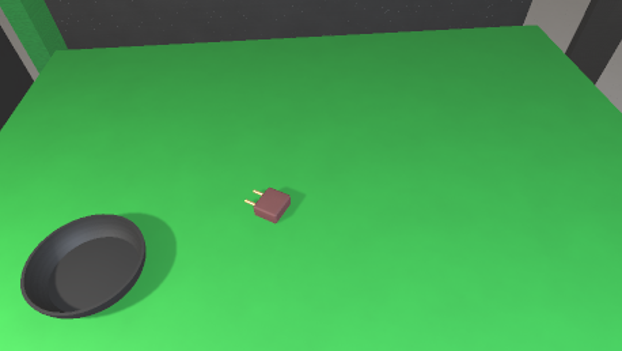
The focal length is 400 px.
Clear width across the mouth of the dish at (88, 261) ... 12.2 cm
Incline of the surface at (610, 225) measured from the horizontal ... 0 degrees
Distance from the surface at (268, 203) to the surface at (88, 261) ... 22.0 cm
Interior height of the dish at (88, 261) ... 2.6 cm
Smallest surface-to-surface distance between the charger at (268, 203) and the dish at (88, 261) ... 12.8 cm
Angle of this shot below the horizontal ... 46 degrees
